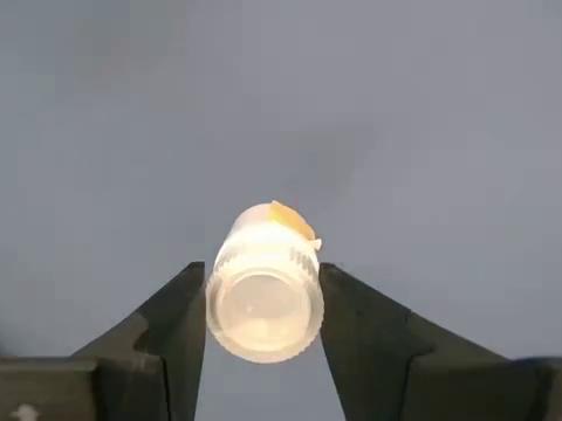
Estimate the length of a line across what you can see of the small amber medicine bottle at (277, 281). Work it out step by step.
True size ≈ 2.7 cm
Opposite edges: (207, 281), (319, 281)
Size in the image = 319 − 207 = 112 px
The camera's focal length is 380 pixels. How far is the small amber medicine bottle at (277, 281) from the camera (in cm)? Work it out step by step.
Depth = focal length × true size / size in the image = 380 × 2.7 / 112 = 9.2 cm
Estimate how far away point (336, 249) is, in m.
0.212
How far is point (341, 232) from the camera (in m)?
0.208
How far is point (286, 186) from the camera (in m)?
0.199
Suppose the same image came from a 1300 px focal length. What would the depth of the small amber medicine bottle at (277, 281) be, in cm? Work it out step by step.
Depth = focal length × true size / size in the image = 1300 × 2.7 / 112 = 31.3 cm
